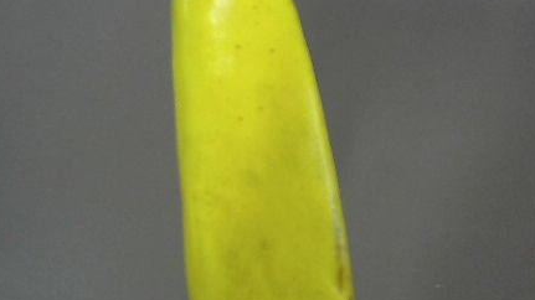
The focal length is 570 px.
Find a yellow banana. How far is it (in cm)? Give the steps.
Pixel: (266, 239)
Endpoints: (180, 169), (332, 157)
Span in the image = sqrt((332 - 180)**2 + (169 - 157)**2) = 152 px
Real span ~ 3.4 cm
Depth = focal length * real span / span in the image = 570 * 3.4 / 152 = 12.8 cm
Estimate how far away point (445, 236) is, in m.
0.362
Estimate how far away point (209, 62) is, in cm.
12.9
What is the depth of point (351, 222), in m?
0.392
